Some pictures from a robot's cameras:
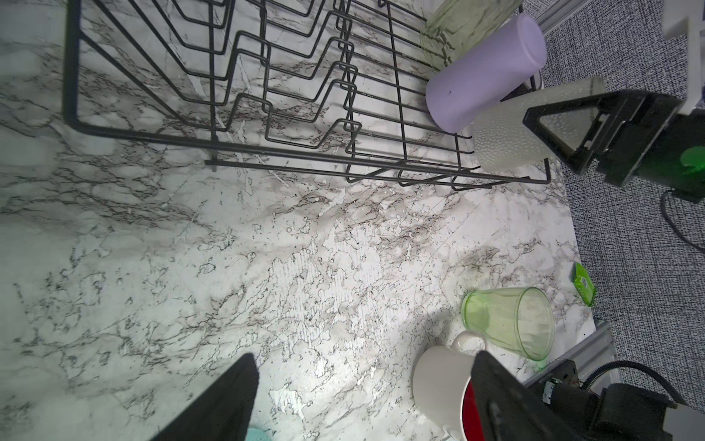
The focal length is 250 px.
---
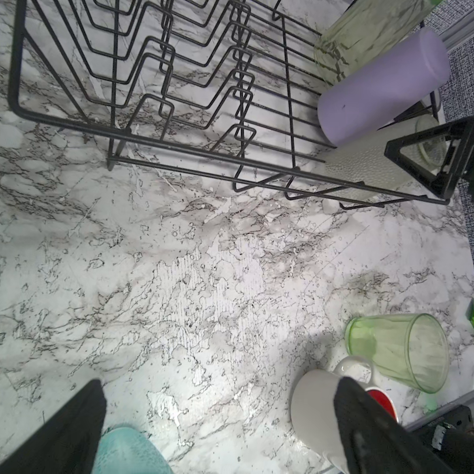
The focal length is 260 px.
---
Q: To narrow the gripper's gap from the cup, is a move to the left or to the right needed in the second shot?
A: Right.
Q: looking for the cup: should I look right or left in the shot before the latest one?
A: Right.
